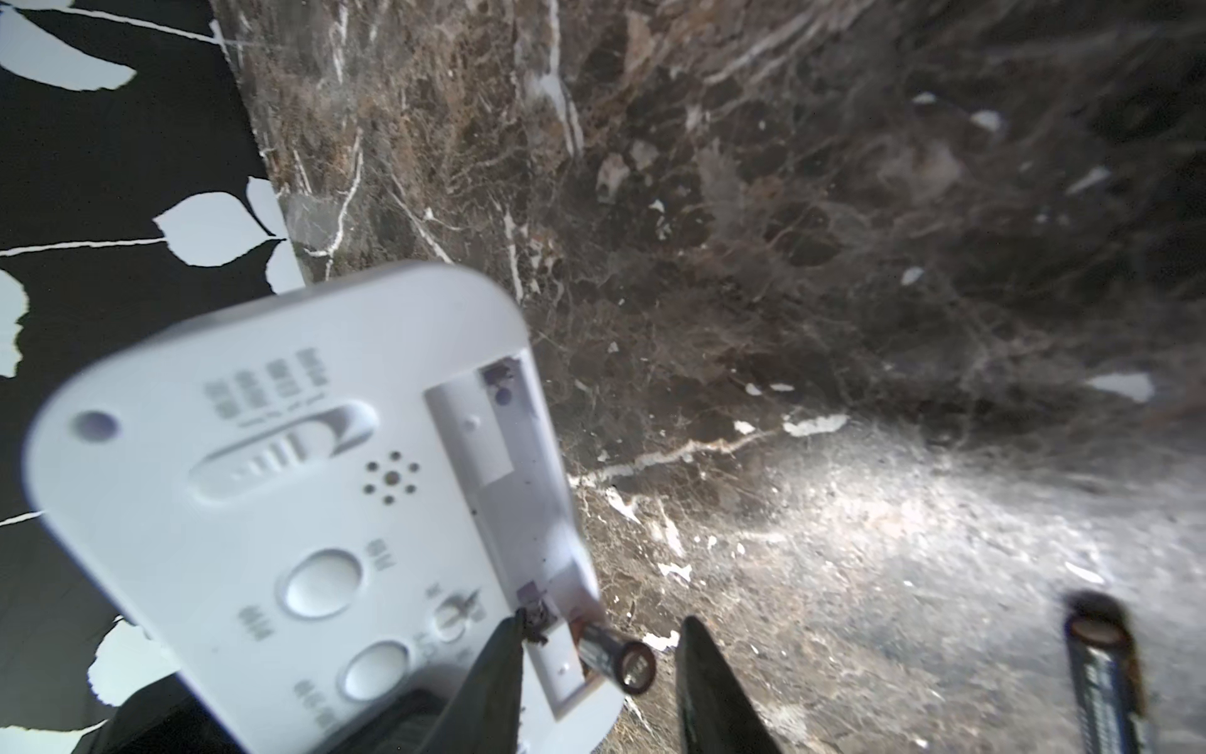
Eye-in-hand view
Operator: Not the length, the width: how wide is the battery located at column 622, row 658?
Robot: 11 mm
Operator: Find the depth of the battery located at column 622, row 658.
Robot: 102 mm
